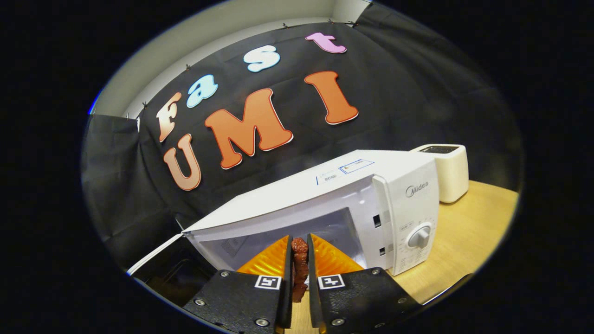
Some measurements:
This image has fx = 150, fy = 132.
Prompt: Give the depth of the surface at [240, 82] relative to the camera.
Response: Depth: 0.525 m.

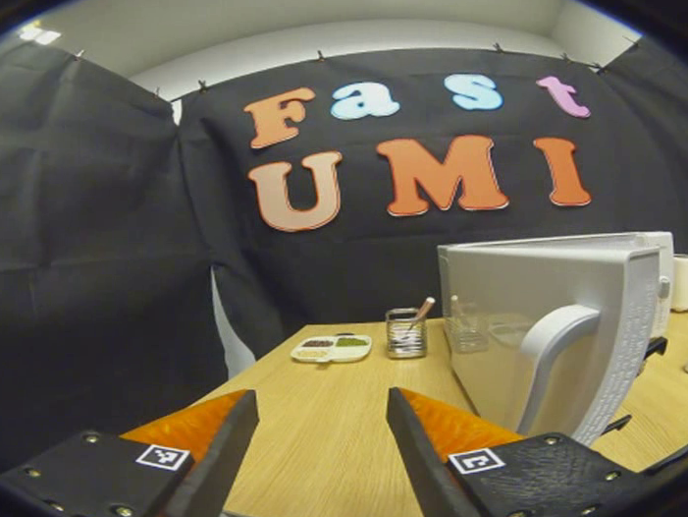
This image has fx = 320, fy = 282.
Prompt: Give the depth of the small compartment tray seen at [332, 347] relative to the camera.
Response: Depth: 0.678 m.

